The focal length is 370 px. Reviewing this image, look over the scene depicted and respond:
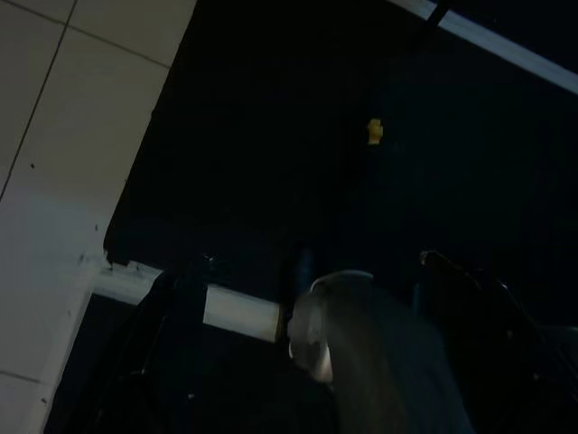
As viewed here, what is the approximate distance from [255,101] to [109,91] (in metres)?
0.25

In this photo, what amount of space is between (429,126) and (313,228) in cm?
30.3

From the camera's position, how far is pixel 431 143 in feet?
2.37

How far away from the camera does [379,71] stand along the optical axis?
70.2 cm

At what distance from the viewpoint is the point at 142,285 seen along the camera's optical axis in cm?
64.3

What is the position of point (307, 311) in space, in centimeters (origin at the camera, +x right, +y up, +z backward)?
(0.9, -9.1, -35.2)

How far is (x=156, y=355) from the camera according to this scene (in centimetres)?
7.1

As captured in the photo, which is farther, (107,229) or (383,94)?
(383,94)

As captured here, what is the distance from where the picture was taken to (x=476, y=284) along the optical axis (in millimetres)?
86

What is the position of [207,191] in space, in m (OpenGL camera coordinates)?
(-0.161, 0.044, -0.658)

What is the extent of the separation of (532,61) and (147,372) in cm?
91.9

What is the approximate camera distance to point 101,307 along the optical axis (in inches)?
24.96

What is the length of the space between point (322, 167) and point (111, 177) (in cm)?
37.5

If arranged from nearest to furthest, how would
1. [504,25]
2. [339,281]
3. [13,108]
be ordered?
[339,281] < [13,108] < [504,25]

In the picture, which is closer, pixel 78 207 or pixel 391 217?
pixel 78 207

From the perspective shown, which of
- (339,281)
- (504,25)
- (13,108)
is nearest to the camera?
(339,281)

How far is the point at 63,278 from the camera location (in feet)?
2.04

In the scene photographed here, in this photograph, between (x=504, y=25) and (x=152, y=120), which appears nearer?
(x=152, y=120)

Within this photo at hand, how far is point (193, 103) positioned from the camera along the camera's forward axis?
65.5 cm

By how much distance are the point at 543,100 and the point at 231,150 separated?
0.65m

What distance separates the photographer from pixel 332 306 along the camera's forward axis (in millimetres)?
290

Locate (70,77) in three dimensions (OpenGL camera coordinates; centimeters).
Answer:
(-38.9, 23.7, -62.4)

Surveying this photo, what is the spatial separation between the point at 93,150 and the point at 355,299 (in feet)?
1.84
